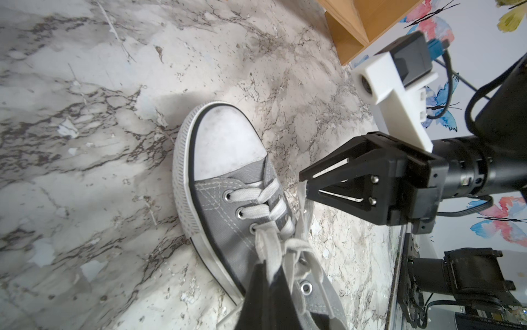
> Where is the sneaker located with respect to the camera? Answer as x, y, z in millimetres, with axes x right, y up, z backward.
(-25, -23, -135)
